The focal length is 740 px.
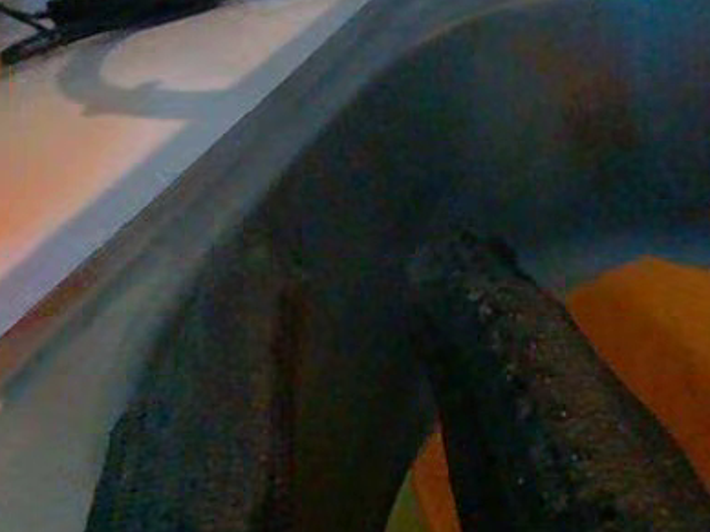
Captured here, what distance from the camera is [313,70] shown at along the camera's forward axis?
0.33 m

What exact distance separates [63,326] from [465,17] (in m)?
0.25

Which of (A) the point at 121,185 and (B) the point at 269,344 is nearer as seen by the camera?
(B) the point at 269,344

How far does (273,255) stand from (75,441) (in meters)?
0.10

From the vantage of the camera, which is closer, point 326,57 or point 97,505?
point 97,505

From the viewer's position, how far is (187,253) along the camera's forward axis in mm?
219

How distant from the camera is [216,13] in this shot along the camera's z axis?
46.8 cm

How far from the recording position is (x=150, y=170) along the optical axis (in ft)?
0.92

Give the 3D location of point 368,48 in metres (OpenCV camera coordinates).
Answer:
(0.006, -0.103, 0.341)

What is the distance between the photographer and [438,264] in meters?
0.09

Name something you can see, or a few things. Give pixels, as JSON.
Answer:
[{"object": "orange bowl", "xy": [705, 373]}]

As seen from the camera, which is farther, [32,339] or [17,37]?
[17,37]

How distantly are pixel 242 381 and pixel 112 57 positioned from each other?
42.7 cm

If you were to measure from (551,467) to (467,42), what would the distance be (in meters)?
0.31

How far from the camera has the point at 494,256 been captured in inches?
3.48

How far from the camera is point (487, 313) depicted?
0.253 ft

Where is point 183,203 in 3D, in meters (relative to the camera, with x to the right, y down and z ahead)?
(-0.059, -0.021, 0.245)

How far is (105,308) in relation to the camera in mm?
199
